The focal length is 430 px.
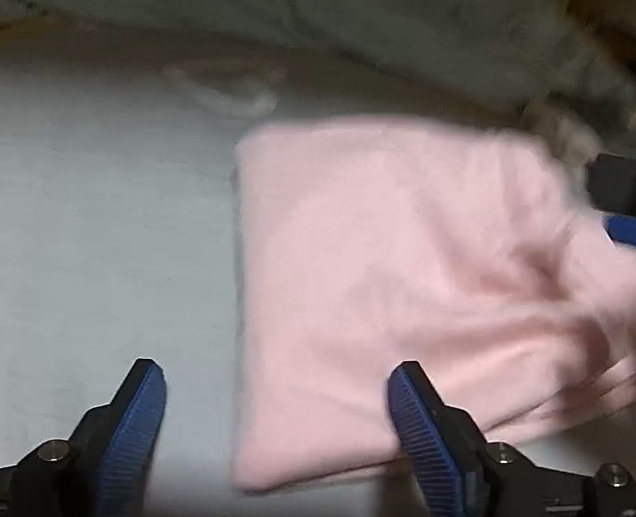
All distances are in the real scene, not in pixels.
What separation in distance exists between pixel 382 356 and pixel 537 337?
59mm

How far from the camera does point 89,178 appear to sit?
0.610ft

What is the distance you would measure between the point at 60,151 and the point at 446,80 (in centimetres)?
46.6

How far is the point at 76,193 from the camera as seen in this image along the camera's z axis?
0.574 ft

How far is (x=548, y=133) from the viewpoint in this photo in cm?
43.2

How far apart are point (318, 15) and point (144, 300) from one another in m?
0.457

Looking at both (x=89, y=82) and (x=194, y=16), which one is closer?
(x=89, y=82)

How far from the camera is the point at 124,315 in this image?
0.448 ft

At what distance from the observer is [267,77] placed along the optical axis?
1.229 feet

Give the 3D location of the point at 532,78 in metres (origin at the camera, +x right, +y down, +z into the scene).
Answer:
(0.330, -0.267, 0.541)

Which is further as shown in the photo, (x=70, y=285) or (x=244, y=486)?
(x=70, y=285)

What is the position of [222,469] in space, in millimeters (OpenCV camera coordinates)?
(-27, 63, 112)

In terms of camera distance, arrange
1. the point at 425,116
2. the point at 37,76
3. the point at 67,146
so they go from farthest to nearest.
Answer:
the point at 425,116
the point at 37,76
the point at 67,146

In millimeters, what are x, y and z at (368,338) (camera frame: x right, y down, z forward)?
(16, 25, 130)

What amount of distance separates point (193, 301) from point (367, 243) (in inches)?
2.66

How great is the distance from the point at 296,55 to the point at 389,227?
0.386 m

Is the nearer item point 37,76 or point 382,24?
point 37,76

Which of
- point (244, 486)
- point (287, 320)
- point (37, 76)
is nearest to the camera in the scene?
point (244, 486)

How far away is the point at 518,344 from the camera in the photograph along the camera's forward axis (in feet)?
0.442

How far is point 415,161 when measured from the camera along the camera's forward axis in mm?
170

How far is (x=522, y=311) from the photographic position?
13.8cm

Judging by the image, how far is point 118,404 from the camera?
0.088 m

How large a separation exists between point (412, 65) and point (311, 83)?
0.581ft
